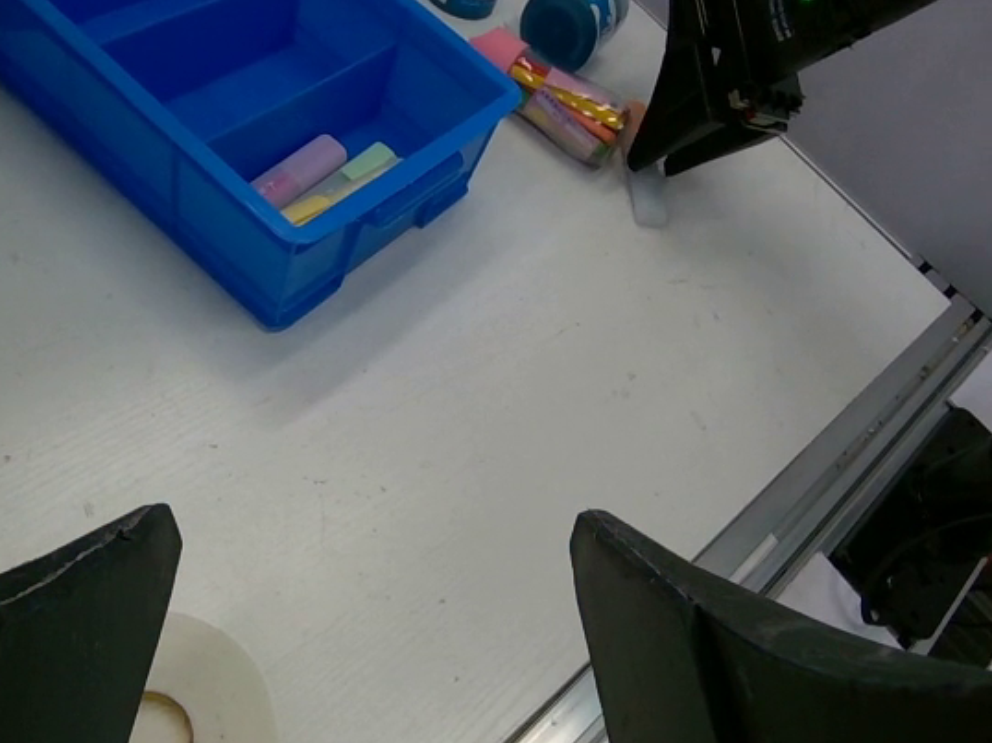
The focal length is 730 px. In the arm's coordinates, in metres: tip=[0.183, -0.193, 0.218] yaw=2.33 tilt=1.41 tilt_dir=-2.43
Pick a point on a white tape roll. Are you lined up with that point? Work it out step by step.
White tape roll: pixel (200, 731)
Spot straight below the gripper: (255, 693)
Offset right in the image ≈ -0.022 m
Offset up in the image ≈ -0.016 m
Image right, in the arm's axes = (cos(yaw), sin(yaw)) = (cos(2.33), sin(2.33)) = (-0.688, 0.725)
Image up, in the arm's axes = (-sin(yaw), cos(yaw)) = (-0.725, -0.688)
Move = offset right · image right + offset up · image up = -0.022 · (-0.688, 0.725) + (-0.016) · (-0.725, -0.688) = (0.027, -0.005) m
Target = tip + move = (0.183, -0.193) + (0.027, -0.005) = (0.210, -0.198) m
Length of the move = √(0.027² + (-0.005)²) = 0.027 m
Lined up (within 0.02 m)? 0.027 ≥ 0.02, so no
